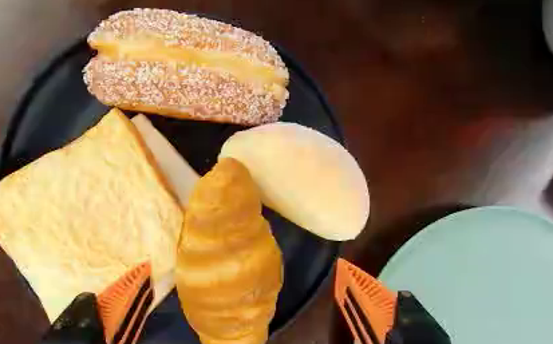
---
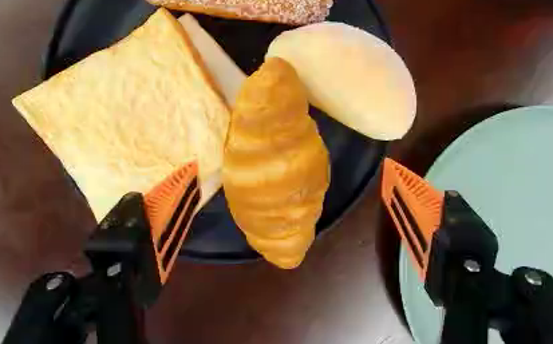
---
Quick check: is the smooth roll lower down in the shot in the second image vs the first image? no
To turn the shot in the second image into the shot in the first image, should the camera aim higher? yes
